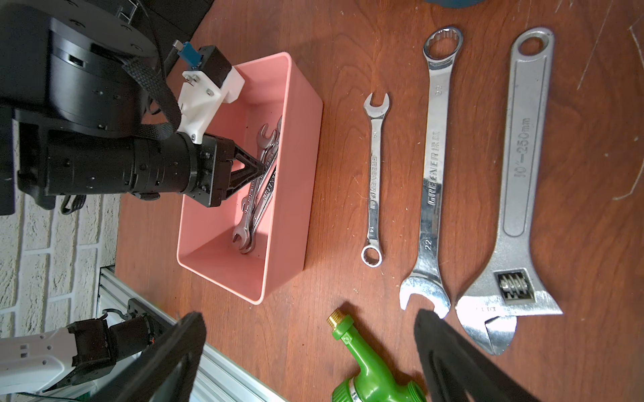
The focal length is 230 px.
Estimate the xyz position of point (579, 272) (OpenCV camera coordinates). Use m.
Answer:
(0.197, 0.051, 0.167)

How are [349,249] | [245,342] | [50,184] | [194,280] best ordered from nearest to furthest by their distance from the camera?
1. [50,184]
2. [349,249]
3. [245,342]
4. [194,280]

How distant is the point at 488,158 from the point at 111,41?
294 millimetres

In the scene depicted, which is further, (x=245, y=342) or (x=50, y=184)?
(x=245, y=342)

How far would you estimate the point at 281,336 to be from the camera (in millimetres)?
309

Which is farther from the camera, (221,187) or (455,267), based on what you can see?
(221,187)

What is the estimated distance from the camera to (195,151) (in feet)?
0.741

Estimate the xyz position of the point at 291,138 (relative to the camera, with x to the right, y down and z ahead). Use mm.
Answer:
(-22, -57, 227)

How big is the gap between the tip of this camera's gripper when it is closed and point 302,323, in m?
0.222

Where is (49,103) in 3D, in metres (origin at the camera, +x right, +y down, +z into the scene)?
(-0.159, -0.054, 0.135)

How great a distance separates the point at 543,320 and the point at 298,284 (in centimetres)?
23.4

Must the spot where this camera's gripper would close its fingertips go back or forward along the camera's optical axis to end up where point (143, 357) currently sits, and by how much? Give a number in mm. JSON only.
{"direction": "back", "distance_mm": 27}

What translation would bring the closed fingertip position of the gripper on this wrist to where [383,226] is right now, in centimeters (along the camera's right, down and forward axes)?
(7.5, -2.3, 14.7)

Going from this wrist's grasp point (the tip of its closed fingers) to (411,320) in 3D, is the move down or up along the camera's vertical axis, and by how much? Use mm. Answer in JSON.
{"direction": "down", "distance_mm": 63}

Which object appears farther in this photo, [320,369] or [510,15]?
[320,369]

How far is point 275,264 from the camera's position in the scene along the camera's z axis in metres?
0.228

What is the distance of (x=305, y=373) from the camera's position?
28.8cm

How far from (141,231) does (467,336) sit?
25.44 inches

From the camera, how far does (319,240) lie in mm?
283

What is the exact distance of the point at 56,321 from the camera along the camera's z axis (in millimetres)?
619

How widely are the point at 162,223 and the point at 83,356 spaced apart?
23.3cm

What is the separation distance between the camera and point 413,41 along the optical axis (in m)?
0.235

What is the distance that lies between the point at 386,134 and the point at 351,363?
9.54 inches

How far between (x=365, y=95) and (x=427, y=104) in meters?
0.069

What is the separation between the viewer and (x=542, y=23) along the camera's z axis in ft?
0.601

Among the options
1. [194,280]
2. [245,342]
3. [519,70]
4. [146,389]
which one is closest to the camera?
[146,389]

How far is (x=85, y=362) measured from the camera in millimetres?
372
